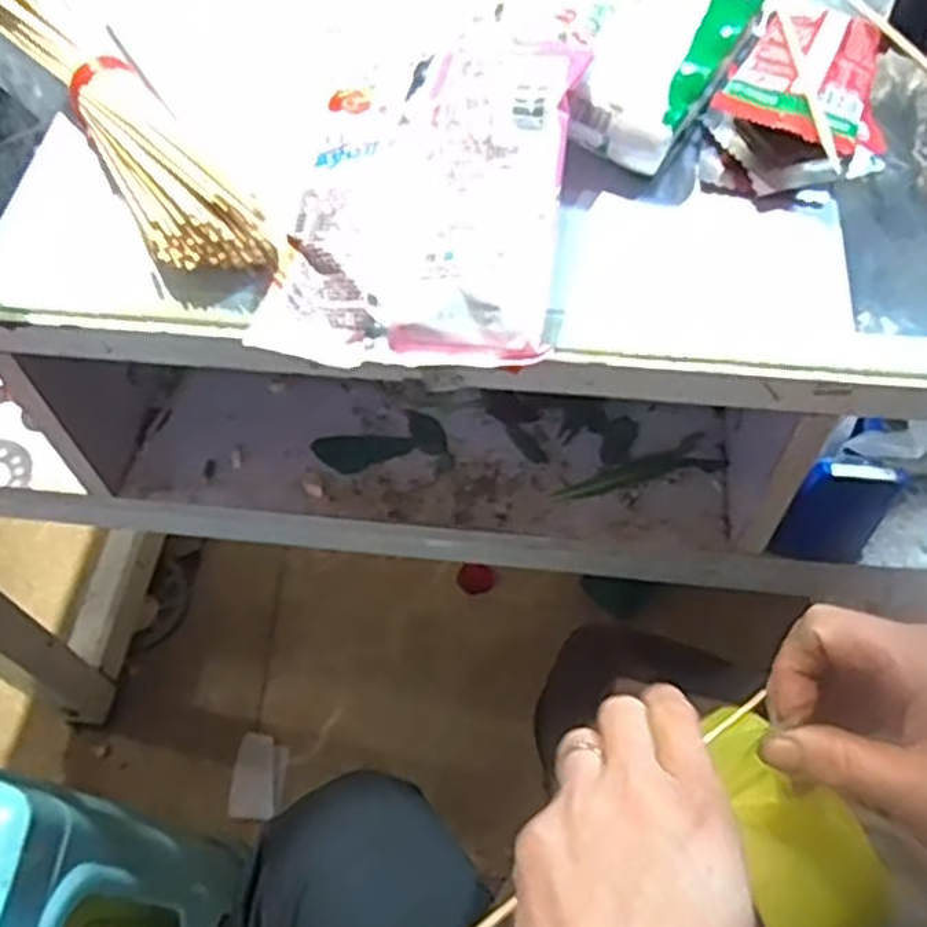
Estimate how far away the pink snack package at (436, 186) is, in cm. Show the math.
Edge pixels: (246, 343), (546, 345)
Physical span: about 13.3 cm
Span in the image = sqrt((546 - 246)^2 + (345 - 343)^2) = 300 px
Focal length: about 900 px
Depth = focal length * physical span / span in the image = 900 * 13.3 / 300 = 39.9 cm
